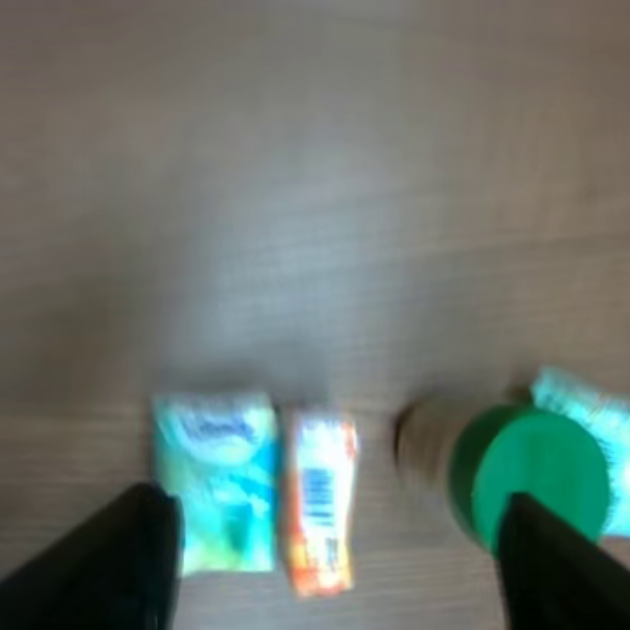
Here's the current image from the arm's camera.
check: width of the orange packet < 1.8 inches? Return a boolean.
true
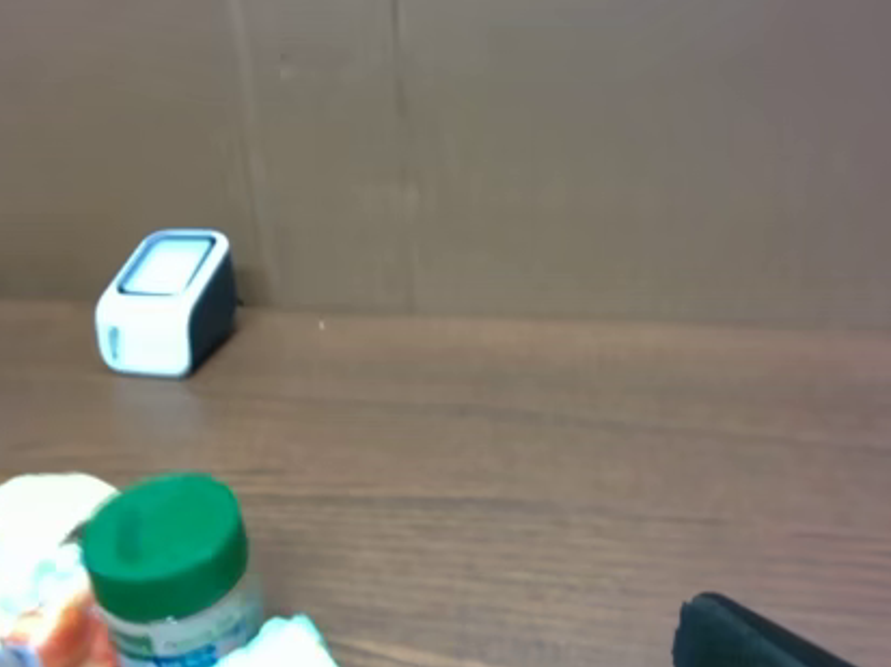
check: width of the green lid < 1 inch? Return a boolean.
false
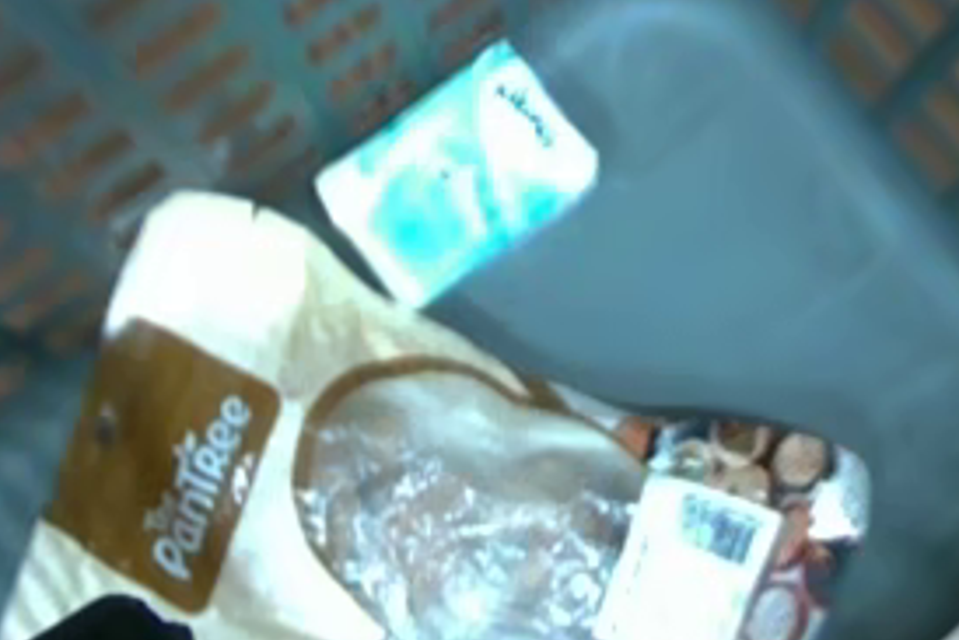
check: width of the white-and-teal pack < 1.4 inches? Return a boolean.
false
